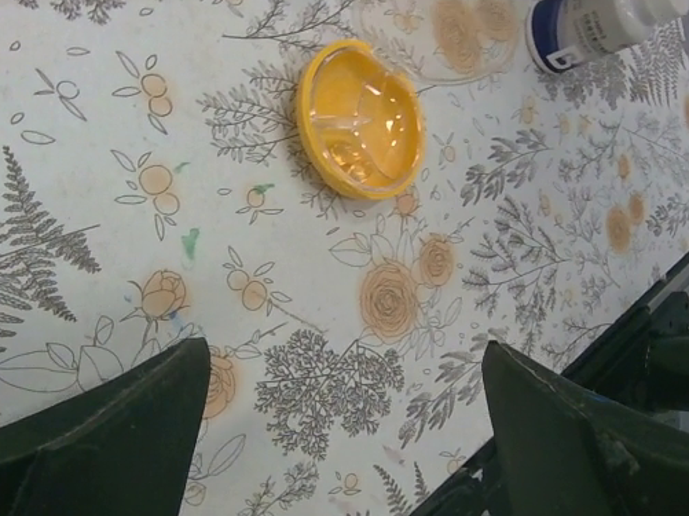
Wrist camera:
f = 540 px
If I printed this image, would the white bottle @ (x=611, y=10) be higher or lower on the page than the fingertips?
The white bottle @ (x=611, y=10) is higher in the image.
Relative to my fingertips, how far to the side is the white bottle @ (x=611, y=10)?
0.156 m to the right to line up with the white bottle @ (x=611, y=10).
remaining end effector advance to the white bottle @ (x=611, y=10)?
It's 0.253 m.
